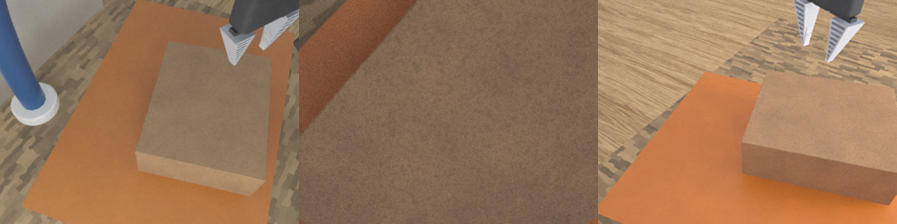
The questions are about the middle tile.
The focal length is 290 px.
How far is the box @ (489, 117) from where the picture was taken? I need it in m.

0.189 m

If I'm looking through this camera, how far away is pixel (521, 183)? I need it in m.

0.206 m

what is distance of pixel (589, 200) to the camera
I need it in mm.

218 mm

